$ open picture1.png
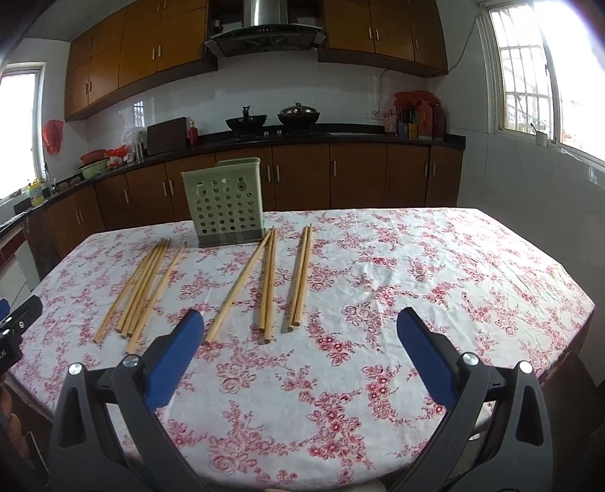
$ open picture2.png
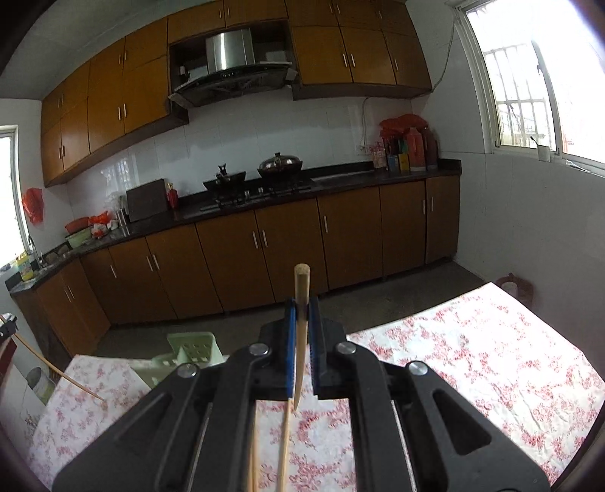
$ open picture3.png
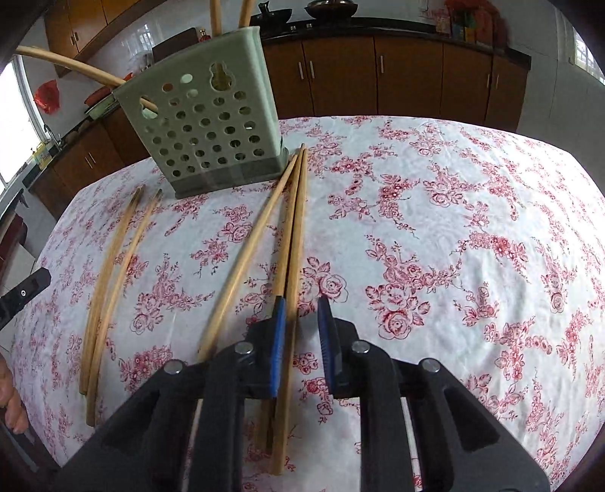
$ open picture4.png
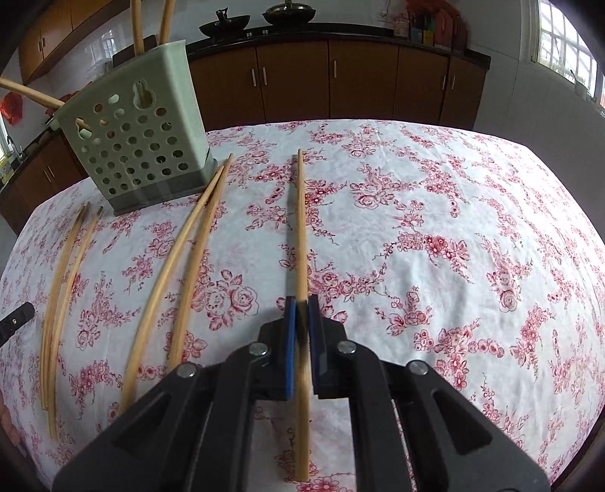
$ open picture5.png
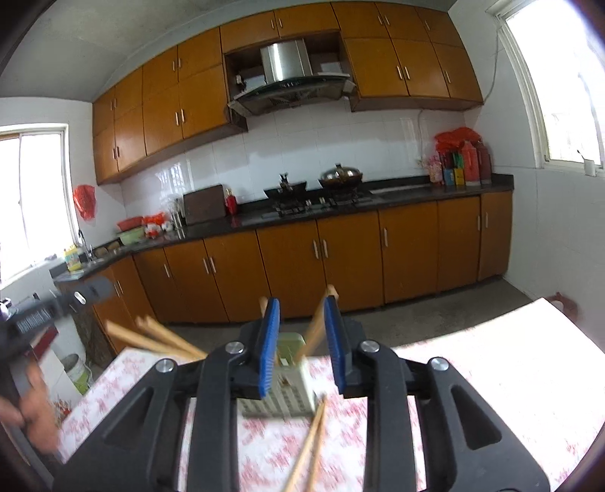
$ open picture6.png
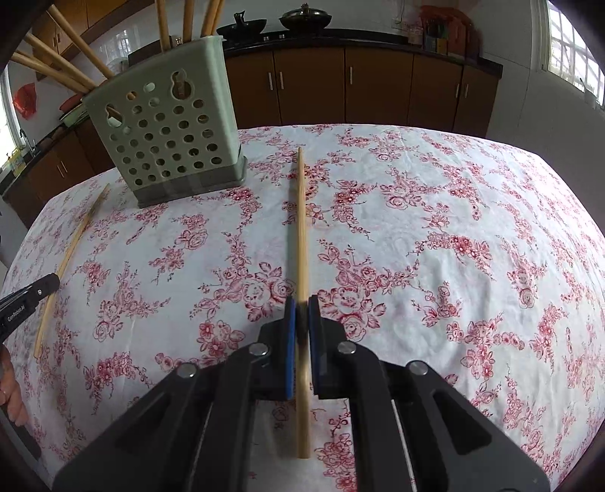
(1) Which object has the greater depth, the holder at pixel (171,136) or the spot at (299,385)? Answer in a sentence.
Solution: As for the holder at pixel (171,136) and the spot at (299,385), the farther away is the holder at pixel (171,136).
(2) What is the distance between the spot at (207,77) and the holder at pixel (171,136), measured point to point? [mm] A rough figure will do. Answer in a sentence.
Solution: The spot at (207,77) and the holder at pixel (171,136) sit about 62 mm from each other.
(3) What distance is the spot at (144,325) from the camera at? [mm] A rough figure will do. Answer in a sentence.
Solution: The spot at (144,325) appears at a camera distance of 124 mm.
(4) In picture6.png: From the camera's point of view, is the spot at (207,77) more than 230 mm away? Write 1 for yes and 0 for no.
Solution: 0
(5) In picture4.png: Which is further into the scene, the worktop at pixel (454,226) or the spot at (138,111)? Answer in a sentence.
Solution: Of the worktop at pixel (454,226) and the spot at (138,111), the more remote from the camera is the worktop at pixel (454,226).
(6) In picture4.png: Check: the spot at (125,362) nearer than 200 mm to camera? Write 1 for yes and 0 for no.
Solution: 1
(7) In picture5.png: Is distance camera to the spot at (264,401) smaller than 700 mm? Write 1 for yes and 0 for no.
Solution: 1
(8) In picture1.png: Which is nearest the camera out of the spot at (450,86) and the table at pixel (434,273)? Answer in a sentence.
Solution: Out of the spot at (450,86) and the table at pixel (434,273), closest to the camera is the table at pixel (434,273).
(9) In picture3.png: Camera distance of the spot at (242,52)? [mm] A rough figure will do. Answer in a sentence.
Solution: From the lens, the spot at (242,52) is about 116 mm away.
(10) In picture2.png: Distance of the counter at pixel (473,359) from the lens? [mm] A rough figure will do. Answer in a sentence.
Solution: From where the picture was taken, the counter at pixel (473,359) is about 295 mm away.
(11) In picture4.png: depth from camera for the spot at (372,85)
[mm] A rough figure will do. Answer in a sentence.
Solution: The camera sees the spot at (372,85) at a depth of 1065 mm.
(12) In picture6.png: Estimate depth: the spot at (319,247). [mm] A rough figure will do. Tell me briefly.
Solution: The depth at the spot at (319,247) is 159 mm.
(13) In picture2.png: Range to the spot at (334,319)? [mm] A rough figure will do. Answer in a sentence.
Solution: In camera coordinates, the spot at (334,319) has a depth of 1404 mm.
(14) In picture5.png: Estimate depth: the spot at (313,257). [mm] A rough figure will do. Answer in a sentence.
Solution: The estimated depth of the spot at (313,257) from the camera is 1442 mm.
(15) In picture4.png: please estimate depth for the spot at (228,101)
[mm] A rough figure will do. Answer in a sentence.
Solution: Judging by eye, the spot at (228,101) is 1067 mm from the camera.
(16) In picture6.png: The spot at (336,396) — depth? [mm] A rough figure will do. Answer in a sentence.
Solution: The distance from the camera to the spot at (336,396) comes out to 68 mm.
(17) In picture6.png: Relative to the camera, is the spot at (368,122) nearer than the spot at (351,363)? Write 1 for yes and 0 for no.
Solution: 0
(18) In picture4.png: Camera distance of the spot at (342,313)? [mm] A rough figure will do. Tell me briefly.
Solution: The spot at (342,313) is at a depth of 128 mm.
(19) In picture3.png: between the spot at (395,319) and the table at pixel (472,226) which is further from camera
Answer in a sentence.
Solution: Of the spot at (395,319) and the table at pixel (472,226), the one with the larger depth is the table at pixel (472,226).
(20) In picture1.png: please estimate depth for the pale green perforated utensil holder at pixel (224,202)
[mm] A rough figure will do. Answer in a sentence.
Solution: The range from the camera to the pale green perforated utensil holder at pixel (224,202) is 371 mm.
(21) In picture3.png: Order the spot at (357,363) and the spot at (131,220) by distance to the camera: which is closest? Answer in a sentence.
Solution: Out of the spot at (357,363) and the spot at (131,220), closest to the camera is the spot at (357,363).
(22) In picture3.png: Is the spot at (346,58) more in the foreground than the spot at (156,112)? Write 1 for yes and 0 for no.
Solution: 0
